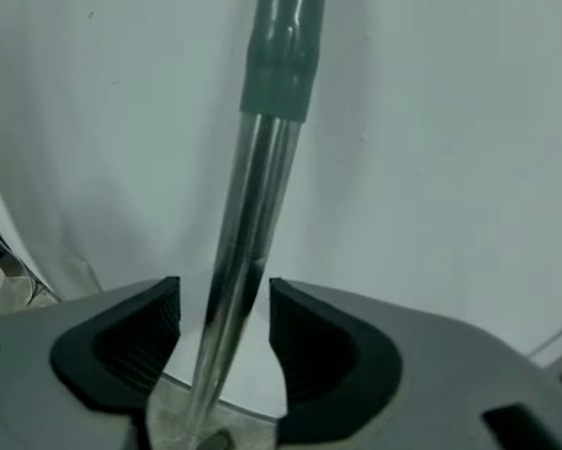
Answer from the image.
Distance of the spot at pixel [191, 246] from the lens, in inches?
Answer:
Around 5.8in.
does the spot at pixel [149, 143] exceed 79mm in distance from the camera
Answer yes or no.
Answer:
Yes
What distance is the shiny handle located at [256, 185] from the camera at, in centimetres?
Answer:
Around 8.1cm.
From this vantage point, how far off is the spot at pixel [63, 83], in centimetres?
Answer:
8.1cm from the camera.
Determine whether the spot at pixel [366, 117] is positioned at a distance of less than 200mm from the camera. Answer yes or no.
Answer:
Yes
